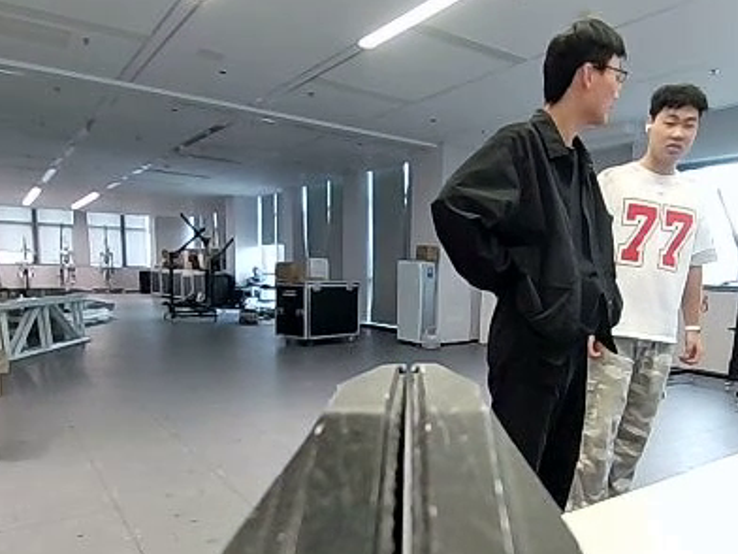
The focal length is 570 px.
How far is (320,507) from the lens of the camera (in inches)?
2.45

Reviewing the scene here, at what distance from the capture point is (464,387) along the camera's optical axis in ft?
0.265

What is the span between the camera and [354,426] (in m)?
0.074

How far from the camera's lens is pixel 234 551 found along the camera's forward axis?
0.060 m

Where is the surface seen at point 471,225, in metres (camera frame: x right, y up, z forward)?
(0.211, 0.105, 1.173)

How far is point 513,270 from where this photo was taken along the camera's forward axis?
1199 mm

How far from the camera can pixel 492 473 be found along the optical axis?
64 millimetres

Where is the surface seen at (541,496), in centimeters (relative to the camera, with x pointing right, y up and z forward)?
(2.0, -2.5, 6.2)

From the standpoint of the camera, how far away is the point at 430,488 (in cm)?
6.2

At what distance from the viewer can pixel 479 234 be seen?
1.175m

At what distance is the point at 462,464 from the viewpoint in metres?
0.065

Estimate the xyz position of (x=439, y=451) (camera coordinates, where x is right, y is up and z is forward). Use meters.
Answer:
(0.009, -0.021, 0.068)

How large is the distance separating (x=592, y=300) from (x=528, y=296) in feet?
0.580
